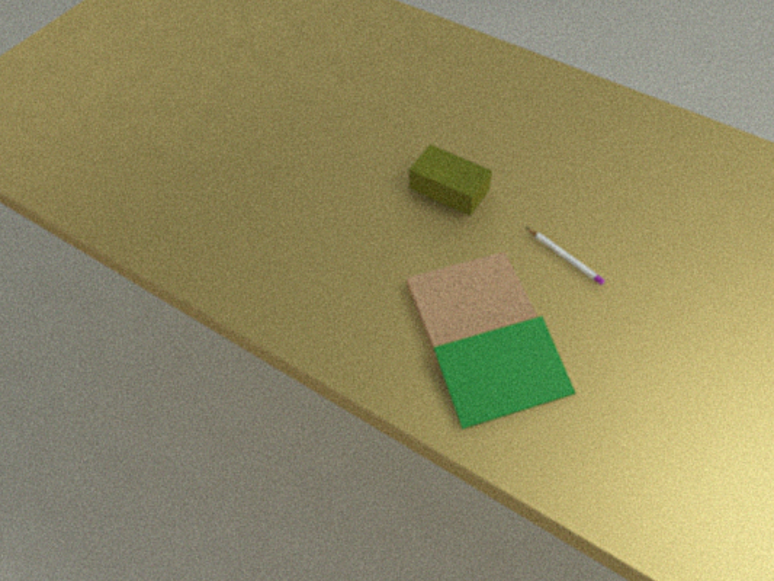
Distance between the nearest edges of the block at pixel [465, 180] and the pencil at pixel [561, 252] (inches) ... 2.4
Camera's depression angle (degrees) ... 56
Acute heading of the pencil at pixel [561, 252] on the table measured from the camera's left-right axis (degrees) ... 46
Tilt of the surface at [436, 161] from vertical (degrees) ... 90
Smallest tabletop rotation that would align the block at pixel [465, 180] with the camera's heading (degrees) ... 55
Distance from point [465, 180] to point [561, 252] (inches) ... 5.1
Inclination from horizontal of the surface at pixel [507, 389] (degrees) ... 9
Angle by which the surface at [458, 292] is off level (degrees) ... 0
